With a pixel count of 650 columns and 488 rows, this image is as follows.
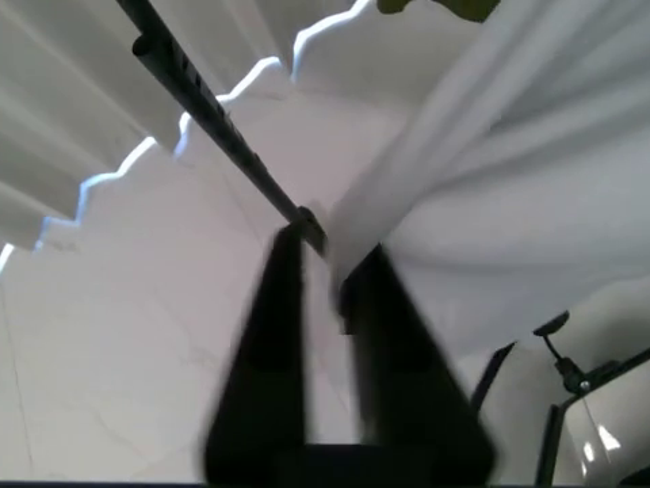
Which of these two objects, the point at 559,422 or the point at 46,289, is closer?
the point at 559,422

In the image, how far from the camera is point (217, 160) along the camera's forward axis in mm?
1254

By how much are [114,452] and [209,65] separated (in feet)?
3.425

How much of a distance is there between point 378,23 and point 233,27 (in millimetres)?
417

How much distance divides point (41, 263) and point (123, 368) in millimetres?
489

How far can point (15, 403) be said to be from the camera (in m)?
1.142

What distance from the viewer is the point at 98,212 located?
130.0 centimetres

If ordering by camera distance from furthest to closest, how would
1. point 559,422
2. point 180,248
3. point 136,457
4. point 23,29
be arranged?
1. point 180,248
2. point 136,457
3. point 23,29
4. point 559,422

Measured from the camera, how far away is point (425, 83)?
1163mm

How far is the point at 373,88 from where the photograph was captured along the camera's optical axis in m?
1.201

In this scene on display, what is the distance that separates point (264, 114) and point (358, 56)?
309 mm

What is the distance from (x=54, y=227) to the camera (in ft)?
4.294

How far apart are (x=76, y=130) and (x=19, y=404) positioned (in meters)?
0.781

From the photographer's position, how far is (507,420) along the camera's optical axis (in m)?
0.856

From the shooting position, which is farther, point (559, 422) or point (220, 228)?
point (220, 228)

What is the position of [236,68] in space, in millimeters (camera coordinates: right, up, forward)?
(-259, 511, 1256)

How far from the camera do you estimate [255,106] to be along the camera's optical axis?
4.222 feet

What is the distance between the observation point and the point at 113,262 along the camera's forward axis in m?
1.222

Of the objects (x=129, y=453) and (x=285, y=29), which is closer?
(x=129, y=453)

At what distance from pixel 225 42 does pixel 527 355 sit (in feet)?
3.441

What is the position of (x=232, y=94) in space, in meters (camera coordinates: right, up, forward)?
(-0.281, 0.452, 1.303)

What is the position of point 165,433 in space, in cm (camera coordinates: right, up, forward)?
(-38.1, -45.3, 101.0)

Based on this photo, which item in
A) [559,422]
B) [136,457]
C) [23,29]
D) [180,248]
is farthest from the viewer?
[180,248]
